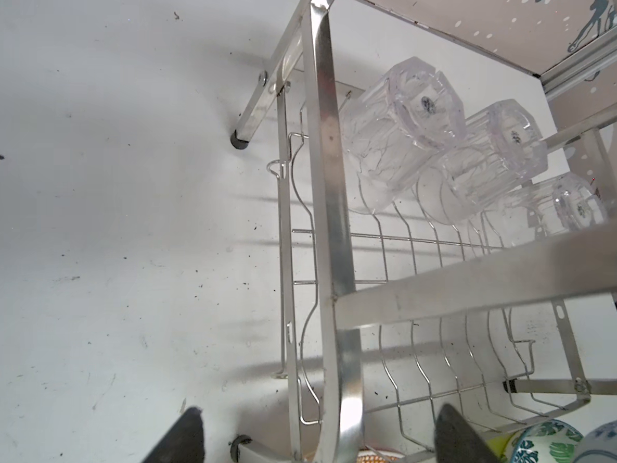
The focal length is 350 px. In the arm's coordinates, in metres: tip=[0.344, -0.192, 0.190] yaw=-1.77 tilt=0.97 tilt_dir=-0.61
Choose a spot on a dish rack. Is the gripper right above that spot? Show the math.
Dish rack: at (422, 311)
Where the gripper would land: (182, 395)
Offset right in the image ≈ 0.027 m
Offset up in the image ≈ 0.027 m
Image right, in the arm's axes = (cos(yaw), sin(yaw)) = (cos(-1.77), sin(-1.77)) = (-0.198, -0.980)
Image up, in the arm's axes = (-sin(yaw), cos(yaw)) = (0.980, -0.198)
Move = offset right × image right + offset up × image up = 0.027 × (-0.198, -0.980) + 0.027 × (0.980, -0.198) = (0.021, -0.032) m
Target = tip + move = (0.344, -0.192) + (0.021, -0.032) = (0.365, -0.224) m
Distance to move = √(0.021² + (-0.032)²) = 0.038 m
Lined up (within 0.02 m)? 0.038 ≥ 0.02, so no
